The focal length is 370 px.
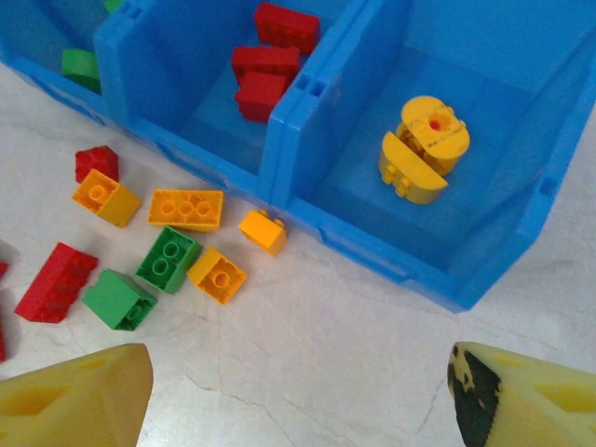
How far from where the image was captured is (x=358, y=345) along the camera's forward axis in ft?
0.931

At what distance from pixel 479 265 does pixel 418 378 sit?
0.357 feet

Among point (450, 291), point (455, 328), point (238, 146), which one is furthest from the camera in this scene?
point (238, 146)

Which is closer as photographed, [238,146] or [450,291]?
[450,291]

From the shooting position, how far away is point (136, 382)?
8.6 cm

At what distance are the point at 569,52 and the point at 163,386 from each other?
412 millimetres

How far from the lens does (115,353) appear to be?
83 mm

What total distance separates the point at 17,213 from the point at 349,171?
323 mm

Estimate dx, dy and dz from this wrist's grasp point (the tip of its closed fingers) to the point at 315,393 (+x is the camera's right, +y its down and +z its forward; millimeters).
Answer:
(15, 93, 184)

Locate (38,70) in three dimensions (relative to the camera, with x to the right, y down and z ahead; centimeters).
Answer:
(-23.4, -14.2, 33.3)

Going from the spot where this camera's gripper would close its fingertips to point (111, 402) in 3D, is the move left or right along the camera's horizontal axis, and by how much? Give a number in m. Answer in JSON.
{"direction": "left", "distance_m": 0.039}

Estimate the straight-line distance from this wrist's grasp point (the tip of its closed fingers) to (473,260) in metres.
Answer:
0.181

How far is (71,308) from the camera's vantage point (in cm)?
31.8

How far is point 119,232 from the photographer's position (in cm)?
33.6

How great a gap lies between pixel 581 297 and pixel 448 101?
0.196 metres

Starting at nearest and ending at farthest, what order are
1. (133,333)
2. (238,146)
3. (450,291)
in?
(450,291) < (133,333) < (238,146)

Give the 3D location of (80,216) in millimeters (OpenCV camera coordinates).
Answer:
(-203, -8, 345)

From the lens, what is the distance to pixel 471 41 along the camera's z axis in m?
0.321

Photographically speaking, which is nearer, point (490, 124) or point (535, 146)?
point (535, 146)

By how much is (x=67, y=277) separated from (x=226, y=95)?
22.0cm

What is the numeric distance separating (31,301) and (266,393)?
0.202m

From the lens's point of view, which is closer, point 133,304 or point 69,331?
point 133,304

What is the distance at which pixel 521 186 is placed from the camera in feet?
0.717

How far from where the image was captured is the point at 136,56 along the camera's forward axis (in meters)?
0.273

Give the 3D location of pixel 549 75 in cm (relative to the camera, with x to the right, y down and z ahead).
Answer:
(21.6, -12.5, 30.5)

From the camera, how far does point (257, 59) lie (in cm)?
33.6

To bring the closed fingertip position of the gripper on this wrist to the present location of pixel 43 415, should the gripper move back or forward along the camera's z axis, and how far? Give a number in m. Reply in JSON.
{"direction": "back", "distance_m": 0.033}
